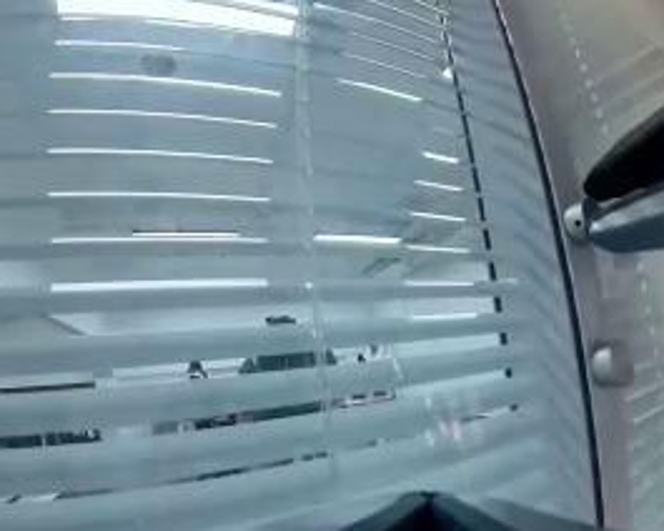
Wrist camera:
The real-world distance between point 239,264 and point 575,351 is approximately 7.7 in.
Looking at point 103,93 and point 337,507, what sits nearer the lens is point 337,507.
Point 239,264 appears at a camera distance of 6.3 in.
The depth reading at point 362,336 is 6.5 in.
